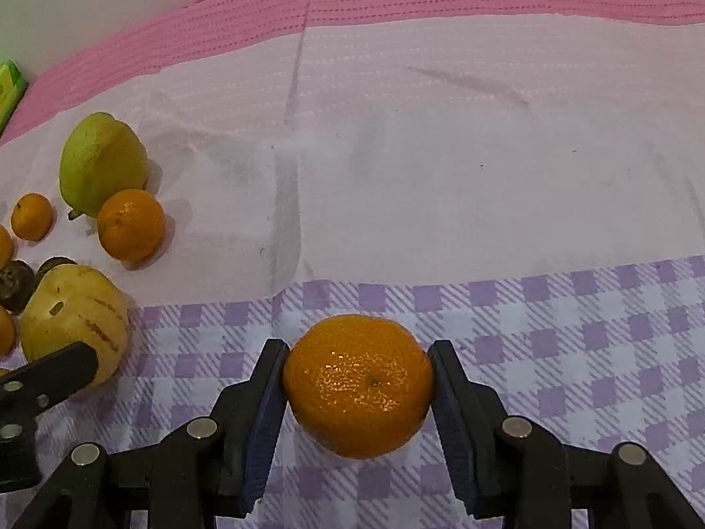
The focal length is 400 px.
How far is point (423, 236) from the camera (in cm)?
19.2
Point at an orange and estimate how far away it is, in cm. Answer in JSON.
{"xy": [357, 375], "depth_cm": 9.6}
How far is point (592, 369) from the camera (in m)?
0.147
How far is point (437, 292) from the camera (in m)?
0.178
